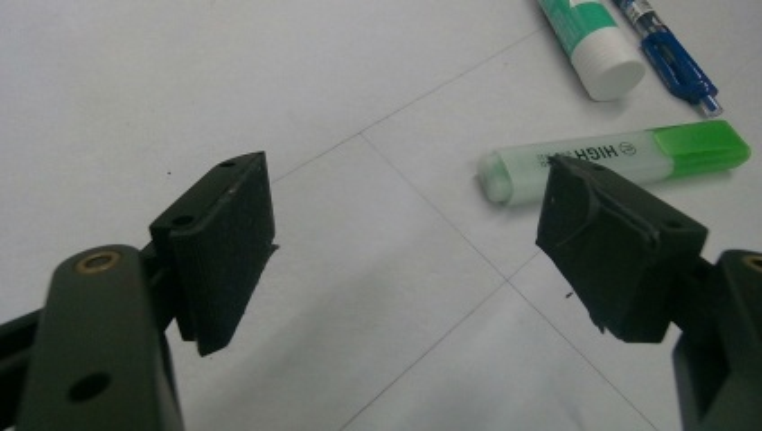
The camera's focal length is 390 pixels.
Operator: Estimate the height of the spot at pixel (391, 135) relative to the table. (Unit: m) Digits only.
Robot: 0.000
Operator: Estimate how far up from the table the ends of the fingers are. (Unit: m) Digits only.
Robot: 0.049
